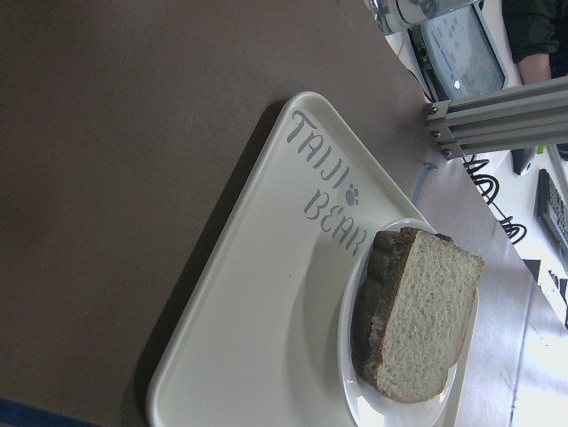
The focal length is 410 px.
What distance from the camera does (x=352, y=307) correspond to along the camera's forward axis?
32.8cm

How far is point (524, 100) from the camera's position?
39.5 cm

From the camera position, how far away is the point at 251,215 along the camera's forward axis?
0.286 m

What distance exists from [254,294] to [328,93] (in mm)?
177

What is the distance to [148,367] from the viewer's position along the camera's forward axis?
0.759 feet

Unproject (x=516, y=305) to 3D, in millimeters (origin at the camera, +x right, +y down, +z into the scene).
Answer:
(364, 144, 646)

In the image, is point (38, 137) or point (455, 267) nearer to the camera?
point (38, 137)

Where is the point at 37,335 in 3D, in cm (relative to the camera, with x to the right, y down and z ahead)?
(-11.7, 5.8, 19.5)

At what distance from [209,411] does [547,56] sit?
3.711 feet

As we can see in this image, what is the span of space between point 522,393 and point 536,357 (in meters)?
0.089

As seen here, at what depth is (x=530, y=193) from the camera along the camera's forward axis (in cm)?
105.4

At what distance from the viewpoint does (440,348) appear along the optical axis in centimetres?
34.8

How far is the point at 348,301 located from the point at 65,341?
198 millimetres

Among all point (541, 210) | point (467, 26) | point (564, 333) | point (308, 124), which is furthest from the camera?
point (541, 210)

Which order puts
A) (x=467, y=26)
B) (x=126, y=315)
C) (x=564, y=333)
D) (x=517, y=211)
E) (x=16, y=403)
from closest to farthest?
(x=16, y=403) → (x=126, y=315) → (x=467, y=26) → (x=564, y=333) → (x=517, y=211)

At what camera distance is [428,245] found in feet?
1.083

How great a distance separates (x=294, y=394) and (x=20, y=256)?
8.26 inches

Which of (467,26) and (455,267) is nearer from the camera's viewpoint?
(455,267)

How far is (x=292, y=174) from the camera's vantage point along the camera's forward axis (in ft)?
1.039

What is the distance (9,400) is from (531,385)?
753 mm

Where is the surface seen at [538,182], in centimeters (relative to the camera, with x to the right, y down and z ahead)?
(68.1, -8.2, 110.5)

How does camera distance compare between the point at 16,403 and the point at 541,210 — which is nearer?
the point at 16,403

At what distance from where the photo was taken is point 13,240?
0.190m
